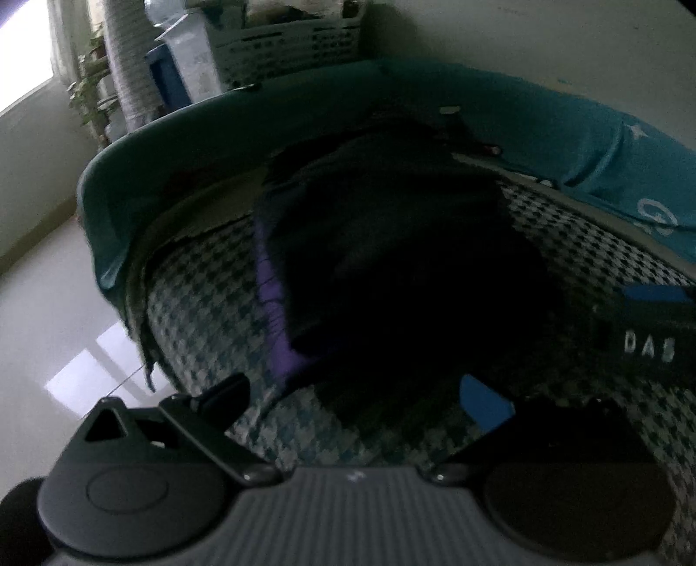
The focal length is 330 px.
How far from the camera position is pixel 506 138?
18.07 inches

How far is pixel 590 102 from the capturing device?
336 millimetres

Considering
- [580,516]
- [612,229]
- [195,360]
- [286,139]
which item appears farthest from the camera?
[286,139]

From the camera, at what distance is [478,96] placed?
46.1 cm

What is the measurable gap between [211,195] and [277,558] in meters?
0.47

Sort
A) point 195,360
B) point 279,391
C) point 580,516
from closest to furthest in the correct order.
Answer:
point 580,516 → point 279,391 → point 195,360

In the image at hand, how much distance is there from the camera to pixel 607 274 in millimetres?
303

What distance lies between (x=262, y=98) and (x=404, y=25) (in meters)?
0.41

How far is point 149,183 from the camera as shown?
0.35 metres

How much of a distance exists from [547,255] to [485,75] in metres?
0.36

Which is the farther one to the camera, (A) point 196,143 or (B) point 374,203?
(A) point 196,143

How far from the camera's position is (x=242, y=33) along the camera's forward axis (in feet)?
1.30

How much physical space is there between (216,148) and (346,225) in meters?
0.30

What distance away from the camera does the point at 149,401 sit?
609mm

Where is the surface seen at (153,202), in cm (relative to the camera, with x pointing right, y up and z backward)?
(-27.8, 12.6, -36.2)

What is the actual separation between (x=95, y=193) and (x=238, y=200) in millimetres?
216

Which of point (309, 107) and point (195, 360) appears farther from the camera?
point (309, 107)

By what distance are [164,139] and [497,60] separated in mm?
606

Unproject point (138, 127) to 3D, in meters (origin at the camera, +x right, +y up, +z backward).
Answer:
(-1.001, 0.767, -1.070)

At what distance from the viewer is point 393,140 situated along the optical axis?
29.3 cm

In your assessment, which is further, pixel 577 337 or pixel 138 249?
pixel 138 249

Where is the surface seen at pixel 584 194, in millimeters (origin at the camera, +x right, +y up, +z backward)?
(364, 157, -392)

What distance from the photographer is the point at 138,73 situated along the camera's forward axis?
0.84 metres
